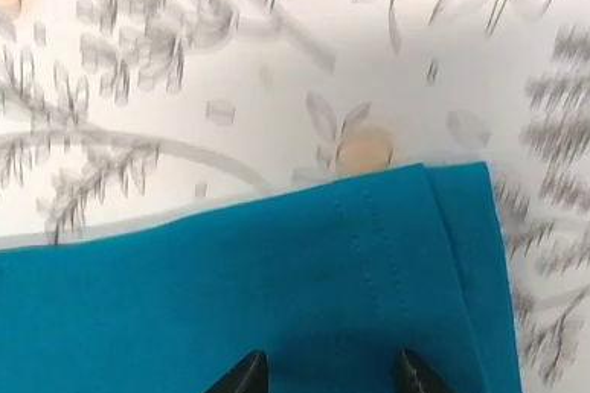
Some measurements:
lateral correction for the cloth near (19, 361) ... left
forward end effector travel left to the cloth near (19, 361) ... 1.0 centimetres
